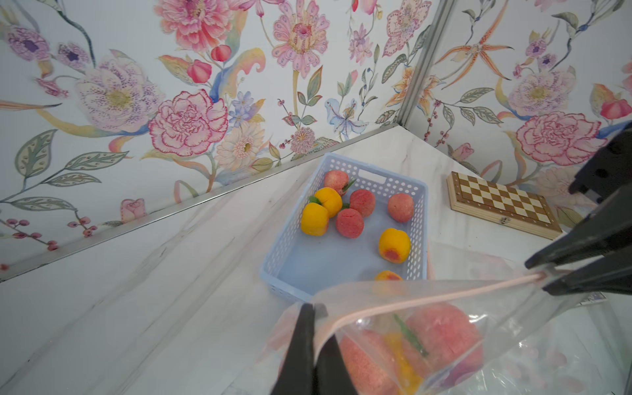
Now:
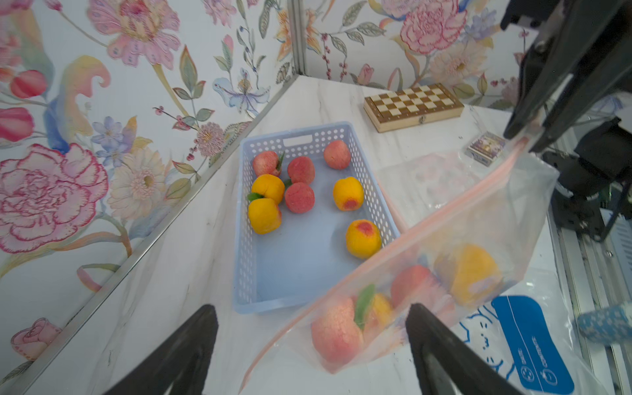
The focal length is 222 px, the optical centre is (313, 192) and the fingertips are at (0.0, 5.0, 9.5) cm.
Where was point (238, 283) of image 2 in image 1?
[270, 256]
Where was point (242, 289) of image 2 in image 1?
[271, 262]
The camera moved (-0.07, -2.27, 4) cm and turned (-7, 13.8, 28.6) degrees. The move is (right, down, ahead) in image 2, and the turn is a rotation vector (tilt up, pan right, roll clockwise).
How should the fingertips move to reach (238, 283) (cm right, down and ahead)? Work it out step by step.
Match in image 1: (270, 256)
Lens distortion: small
Without the rotation = (270, 256) rotated by (7, -13.8, -28.6) degrees = (247, 258)
Shift in y = 258 − 283 = -25 px
Pixels from centre = 258 − 192 = 66 px
Depth = (focal length × move down − pixels from centre × move ahead) / shift = (222 × (-2.27) − 66 × 4) / (-25) = (-503.94 − 264) / (-25) = -767.94 / (-25) = 30.7 cm
Right of the camera ≈ -10.4 cm
Down from the camera ≈ 11.8 cm
From the fingertips = (right, down, depth) − fingertips = (-10.4, 11.8, 30.7) − (0.0, 5.0, 9.5) = (-10.4, 6.8, 21.2) cm
If I closed now, would that point be between the fingertips? no
